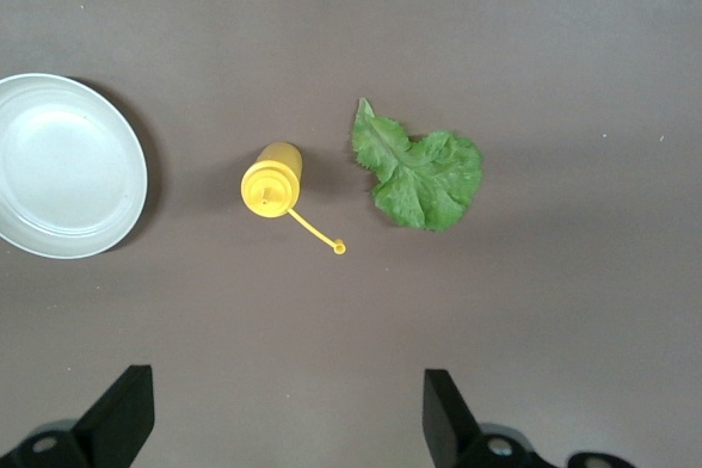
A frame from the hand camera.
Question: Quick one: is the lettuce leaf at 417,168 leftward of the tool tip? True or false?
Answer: false

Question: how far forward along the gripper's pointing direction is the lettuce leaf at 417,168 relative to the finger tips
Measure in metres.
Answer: 0.349 metres in the pointing direction.

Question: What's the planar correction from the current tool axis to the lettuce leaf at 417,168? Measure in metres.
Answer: Shift 0.117 metres to the right and 0.066 metres up.

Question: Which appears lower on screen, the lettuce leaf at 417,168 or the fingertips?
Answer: In the photo, the fingertips appear lower than the lettuce leaf at 417,168.

